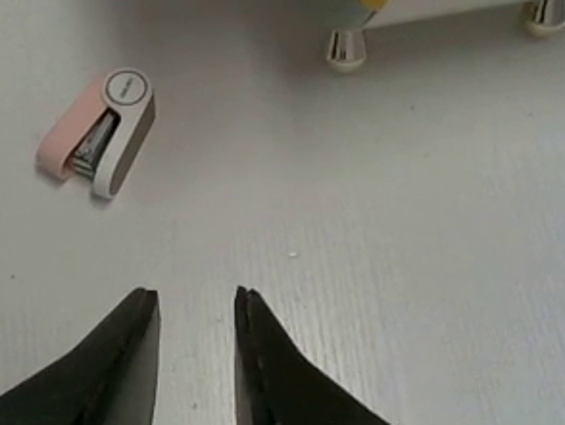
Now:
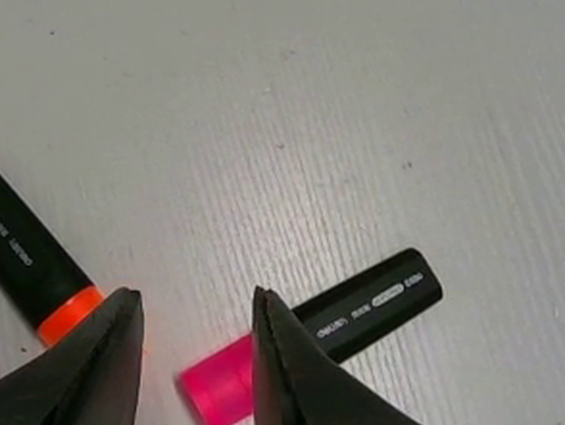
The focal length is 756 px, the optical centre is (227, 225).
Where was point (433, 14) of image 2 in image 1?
[348, 297]
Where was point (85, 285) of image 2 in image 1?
out of view
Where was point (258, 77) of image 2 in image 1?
[184, 338]
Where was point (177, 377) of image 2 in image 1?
out of view
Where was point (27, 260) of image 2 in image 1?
out of view
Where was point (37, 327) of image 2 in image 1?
out of view
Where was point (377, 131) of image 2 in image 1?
hidden
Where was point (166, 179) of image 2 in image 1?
hidden
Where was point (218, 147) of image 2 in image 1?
hidden
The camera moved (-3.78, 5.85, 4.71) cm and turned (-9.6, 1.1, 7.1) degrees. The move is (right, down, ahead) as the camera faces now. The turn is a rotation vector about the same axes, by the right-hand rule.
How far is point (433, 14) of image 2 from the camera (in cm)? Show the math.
In image 1: (348, 297)
Lens distortion: small
Corrected for the turn = (348, 297) rotated by (9.6, -1.1, -7.1) degrees = (333, 156)
Disparity in y = 156 - 14 = 142 px
Pixels from centre = 156 - 225 = -69 px
Depth = (focal length × move down - pixels from centre × move ahead) / disparity = (756 × 5.85 - (-69) × 4.71) / 142 = (4422.6 - (-324.99)) / 142 = 4747.59 / 142 = 33.4 cm
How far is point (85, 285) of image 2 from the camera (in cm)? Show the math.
In image 1: out of view, so can't triangulate
Depth by eye ≈ 28.1 cm
